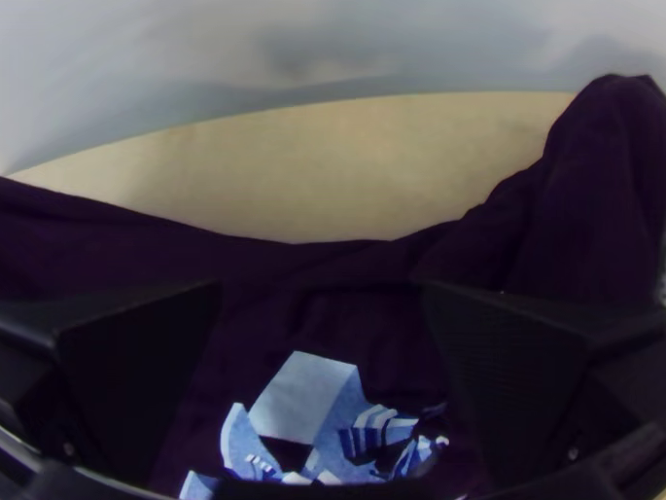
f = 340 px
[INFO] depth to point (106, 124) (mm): 314
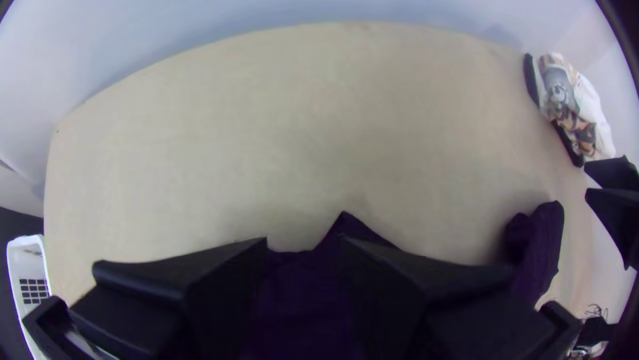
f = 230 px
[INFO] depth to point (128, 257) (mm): 196
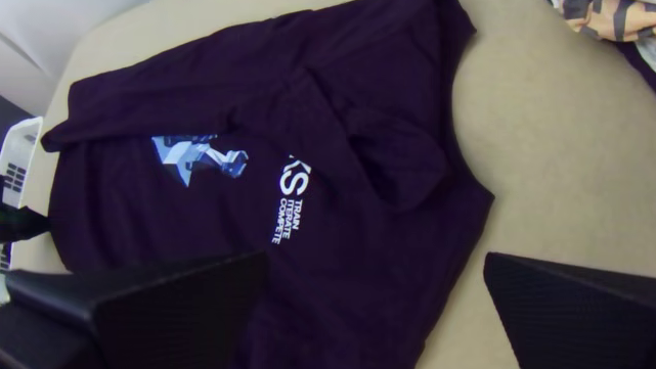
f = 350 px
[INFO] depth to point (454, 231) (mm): 242
